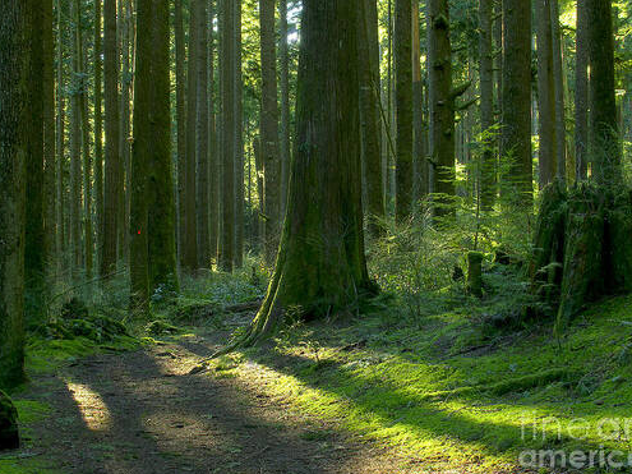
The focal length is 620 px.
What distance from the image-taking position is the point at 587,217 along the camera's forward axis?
5.41 meters

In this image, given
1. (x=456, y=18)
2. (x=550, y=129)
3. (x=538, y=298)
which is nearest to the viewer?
(x=538, y=298)

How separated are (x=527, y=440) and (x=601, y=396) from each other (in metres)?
0.63

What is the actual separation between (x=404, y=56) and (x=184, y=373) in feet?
31.5

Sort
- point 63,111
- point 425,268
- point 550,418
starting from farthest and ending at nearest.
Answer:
1. point 63,111
2. point 425,268
3. point 550,418

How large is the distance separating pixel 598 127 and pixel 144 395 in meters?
7.51

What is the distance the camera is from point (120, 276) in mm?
18699

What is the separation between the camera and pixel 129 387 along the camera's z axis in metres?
7.92

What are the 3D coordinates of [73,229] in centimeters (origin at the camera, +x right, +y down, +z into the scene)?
(-1090, -34, 2763)

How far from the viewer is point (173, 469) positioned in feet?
15.0

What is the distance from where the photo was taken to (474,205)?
1011 cm

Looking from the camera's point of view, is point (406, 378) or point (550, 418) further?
point (406, 378)

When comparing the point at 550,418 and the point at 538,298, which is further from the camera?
the point at 538,298

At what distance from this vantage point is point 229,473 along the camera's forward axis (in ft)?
14.6

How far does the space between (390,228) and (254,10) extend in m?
30.4

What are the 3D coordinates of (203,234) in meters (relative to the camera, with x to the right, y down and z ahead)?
(-4.15, -0.09, 22.91)

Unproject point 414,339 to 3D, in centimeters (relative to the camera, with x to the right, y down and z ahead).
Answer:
(107, 111, 681)

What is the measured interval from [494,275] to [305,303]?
8.84ft

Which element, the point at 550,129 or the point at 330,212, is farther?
the point at 550,129

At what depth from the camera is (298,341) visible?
808 cm

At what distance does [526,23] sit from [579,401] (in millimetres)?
9689

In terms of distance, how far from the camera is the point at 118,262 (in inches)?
833

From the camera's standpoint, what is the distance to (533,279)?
18.6 feet
